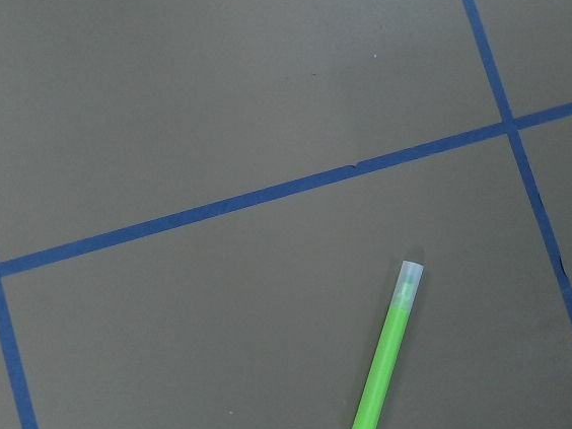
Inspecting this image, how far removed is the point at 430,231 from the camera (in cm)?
36.4

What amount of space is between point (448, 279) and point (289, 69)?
0.668 feet

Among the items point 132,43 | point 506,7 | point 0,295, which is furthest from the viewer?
point 506,7

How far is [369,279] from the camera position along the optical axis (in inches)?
13.98

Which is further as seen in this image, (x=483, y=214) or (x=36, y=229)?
(x=483, y=214)

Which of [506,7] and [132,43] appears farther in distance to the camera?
[506,7]

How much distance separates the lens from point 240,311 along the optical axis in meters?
0.34

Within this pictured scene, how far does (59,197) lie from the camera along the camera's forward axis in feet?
1.10

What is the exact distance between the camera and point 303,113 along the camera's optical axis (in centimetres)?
36.3

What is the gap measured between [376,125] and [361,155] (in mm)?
28

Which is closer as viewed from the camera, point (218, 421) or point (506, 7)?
point (218, 421)

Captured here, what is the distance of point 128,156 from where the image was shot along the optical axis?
345mm

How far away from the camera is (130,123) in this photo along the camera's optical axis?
34.7 cm

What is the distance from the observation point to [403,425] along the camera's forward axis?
347 millimetres

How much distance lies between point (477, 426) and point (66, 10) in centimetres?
43.8

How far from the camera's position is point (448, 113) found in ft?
1.24

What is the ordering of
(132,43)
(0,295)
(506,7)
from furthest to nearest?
1. (506,7)
2. (132,43)
3. (0,295)

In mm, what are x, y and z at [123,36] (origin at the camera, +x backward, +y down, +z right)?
(-354, -134, -122)

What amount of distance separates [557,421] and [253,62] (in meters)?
0.36

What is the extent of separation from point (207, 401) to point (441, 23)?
1.133ft

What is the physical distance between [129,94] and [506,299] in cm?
32.7

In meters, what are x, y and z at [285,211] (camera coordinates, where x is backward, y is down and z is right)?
(-0.353, -0.002, 0.000)

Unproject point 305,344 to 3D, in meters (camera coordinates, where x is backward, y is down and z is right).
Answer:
(-0.345, 0.095, 0.015)
